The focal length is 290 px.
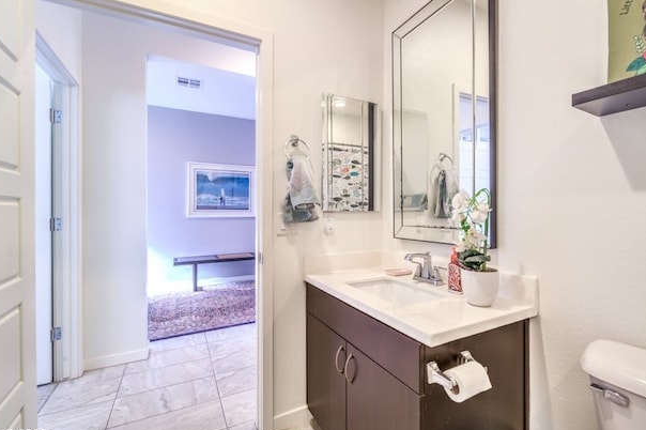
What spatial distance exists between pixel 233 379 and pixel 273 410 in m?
0.65

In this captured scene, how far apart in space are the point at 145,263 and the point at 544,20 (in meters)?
2.78

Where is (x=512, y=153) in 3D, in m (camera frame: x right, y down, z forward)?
(0.75, -0.24, 1.11)

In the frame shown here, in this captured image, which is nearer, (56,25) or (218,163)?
(56,25)

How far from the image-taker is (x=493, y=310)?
982 millimetres

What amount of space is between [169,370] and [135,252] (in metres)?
0.93

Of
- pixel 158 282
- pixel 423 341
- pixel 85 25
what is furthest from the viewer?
pixel 158 282

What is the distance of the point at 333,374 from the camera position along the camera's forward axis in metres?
1.29

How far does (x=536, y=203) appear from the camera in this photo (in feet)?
3.39

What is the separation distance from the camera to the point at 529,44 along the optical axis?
3.47 ft

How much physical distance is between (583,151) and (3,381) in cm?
191

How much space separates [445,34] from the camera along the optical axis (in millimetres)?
1384

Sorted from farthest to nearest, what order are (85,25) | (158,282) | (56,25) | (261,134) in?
(158,282), (85,25), (56,25), (261,134)

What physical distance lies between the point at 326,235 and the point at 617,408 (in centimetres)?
123

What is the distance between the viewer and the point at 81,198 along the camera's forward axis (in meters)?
2.07

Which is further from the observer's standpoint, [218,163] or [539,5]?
[218,163]

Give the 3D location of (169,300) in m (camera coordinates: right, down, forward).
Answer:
(-2.00, 1.12, 3.76)

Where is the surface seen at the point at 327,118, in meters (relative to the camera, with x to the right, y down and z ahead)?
(0.03, -0.54, 1.61)

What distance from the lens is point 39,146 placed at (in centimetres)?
187

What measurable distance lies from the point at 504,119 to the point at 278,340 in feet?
4.84

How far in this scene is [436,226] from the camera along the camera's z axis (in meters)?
1.43

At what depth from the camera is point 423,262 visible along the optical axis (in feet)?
4.66
